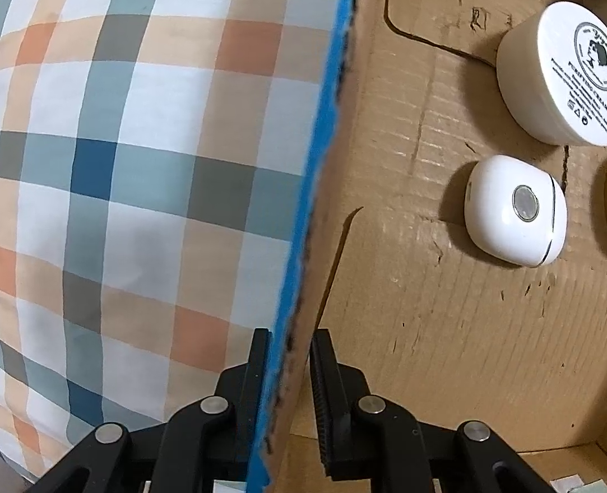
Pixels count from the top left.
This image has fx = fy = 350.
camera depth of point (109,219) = 15.5 centimetres
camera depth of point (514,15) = 12.8 centimetres
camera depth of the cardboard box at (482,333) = 14.9 centimetres
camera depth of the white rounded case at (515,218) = 12.2 centimetres
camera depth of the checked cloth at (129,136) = 14.9 centimetres
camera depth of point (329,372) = 9.4 centimetres
